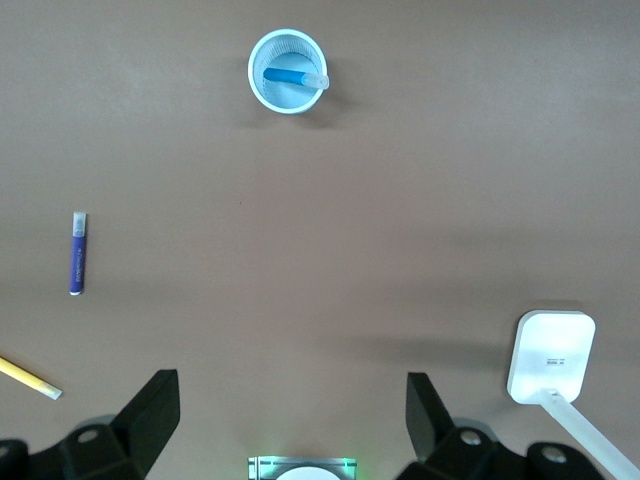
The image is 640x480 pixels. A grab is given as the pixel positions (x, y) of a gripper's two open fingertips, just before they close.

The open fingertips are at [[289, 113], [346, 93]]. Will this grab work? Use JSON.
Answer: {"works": false, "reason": "finger_hits_object"}

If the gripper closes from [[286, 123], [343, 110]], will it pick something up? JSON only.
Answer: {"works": false, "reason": "slips"}

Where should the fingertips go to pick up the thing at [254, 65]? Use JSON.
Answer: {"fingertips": [[282, 88], [340, 54]]}

